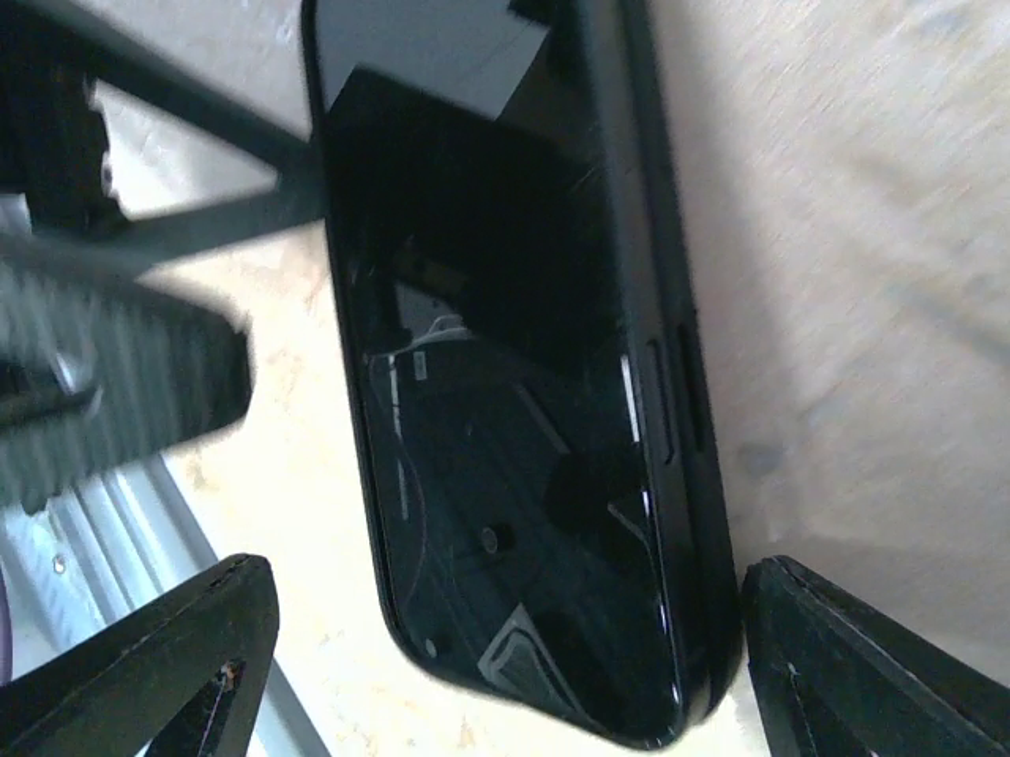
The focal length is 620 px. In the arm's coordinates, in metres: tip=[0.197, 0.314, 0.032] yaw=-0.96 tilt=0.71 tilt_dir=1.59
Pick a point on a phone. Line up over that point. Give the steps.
Phone: at (534, 434)
Going straight down, the gripper lands at: (545, 569)
Error right in the picture ≈ -0.002 m
Error up in the picture ≈ 0.022 m
Picture right, in the arm's axes = (cos(yaw), sin(yaw)) = (cos(-0.96), sin(-0.96)) = (0.574, -0.819)
Picture up, in the arm's axes = (-sin(yaw), cos(yaw)) = (0.819, 0.574)
Move = error right × picture right + error up × picture up = -0.002 × (0.574, -0.819) + 0.022 × (0.819, 0.574) = (0.017, 0.014) m
Target = tip + move = (0.197, 0.314) + (0.017, 0.014) = (0.214, 0.328) m
Distance to move = √(0.017² + 0.014²) = 0.022 m
Lined up before the move (within 0.02 m)? 0.022 ≥ 0.02, so no
